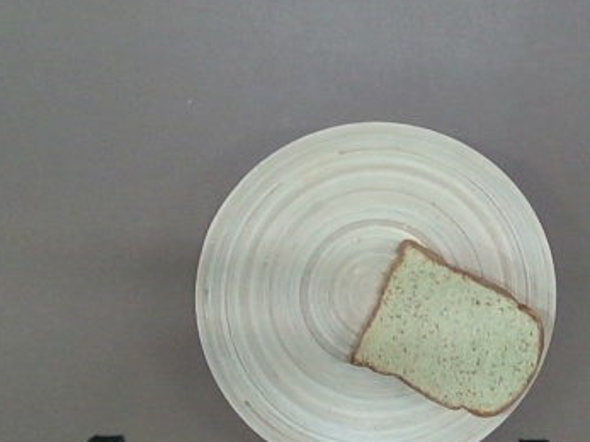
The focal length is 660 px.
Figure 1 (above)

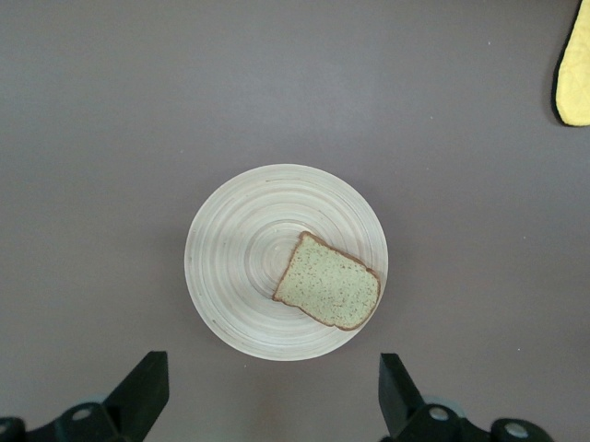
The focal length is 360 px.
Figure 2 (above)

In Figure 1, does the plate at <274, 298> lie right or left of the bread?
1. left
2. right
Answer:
1
